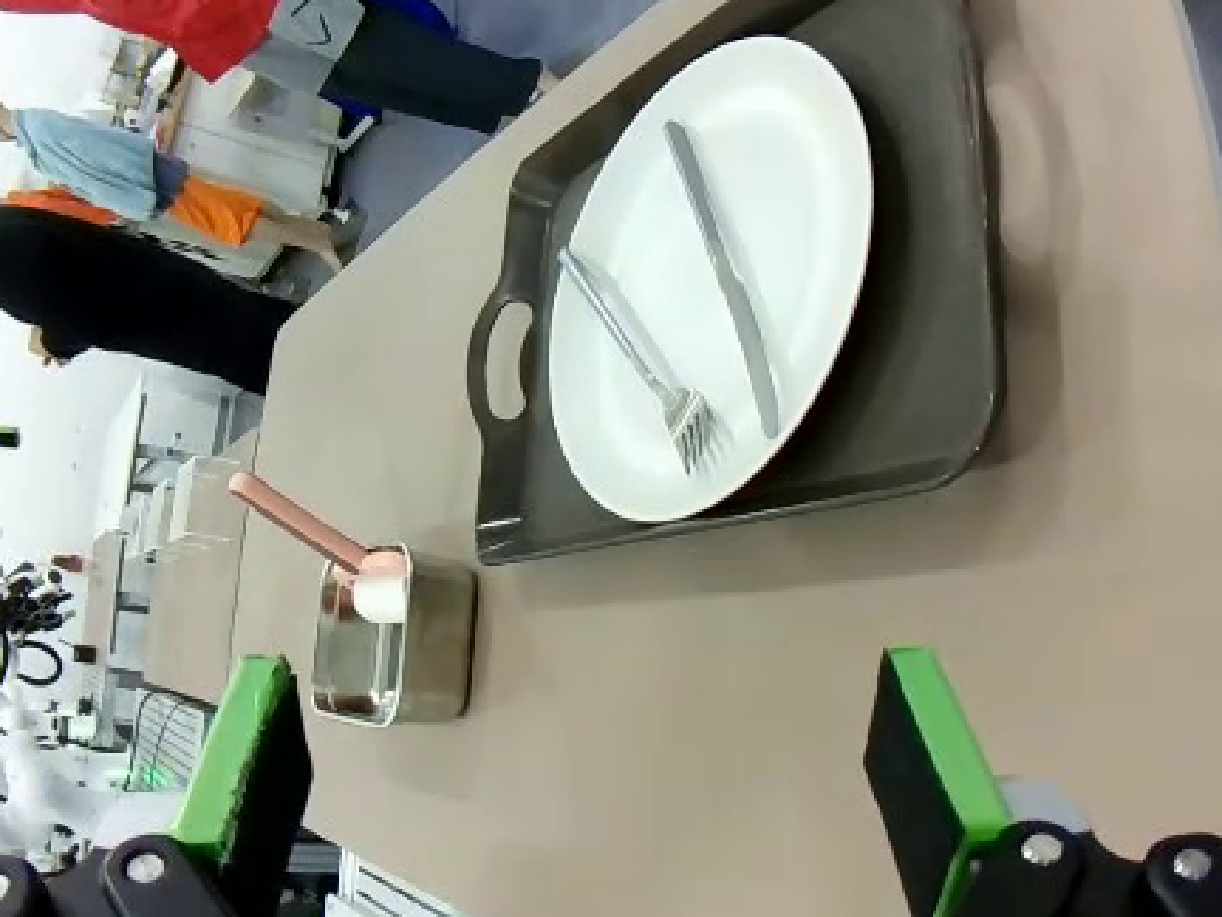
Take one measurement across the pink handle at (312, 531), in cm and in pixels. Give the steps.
Physical span ≈ 11.0 cm
Opposite edges: (232, 478), (361, 564)
Apparent span = √((361 - 232)² + (564 - 478)²) = 155 px
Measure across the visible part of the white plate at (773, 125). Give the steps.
Physical span ≈ 25.3 cm
Opposite edges: (639, 518), (782, 41)
Apparent span = √((782 - 639)² + (518 - 41)²) = 498 px
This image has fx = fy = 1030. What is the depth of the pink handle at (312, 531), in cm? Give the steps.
Depth = focal length × physical span / apparent span = 1030 × 11.0 / 155 = 73.1 cm
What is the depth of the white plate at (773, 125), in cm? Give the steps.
Depth = focal length × physical span / apparent span = 1030 × 25.3 / 498 = 52.3 cm
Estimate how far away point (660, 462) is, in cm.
51.7
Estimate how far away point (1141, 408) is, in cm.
32.0
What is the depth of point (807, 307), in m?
0.450
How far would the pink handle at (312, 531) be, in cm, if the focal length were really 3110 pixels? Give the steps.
Depth = focal length × physical span / apparent span = 3110 × 11.0 / 155 = 220.7 cm
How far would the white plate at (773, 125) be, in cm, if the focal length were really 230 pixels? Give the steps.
Depth = focal length × physical span / apparent span = 230 × 25.3 / 498 = 11.7 cm
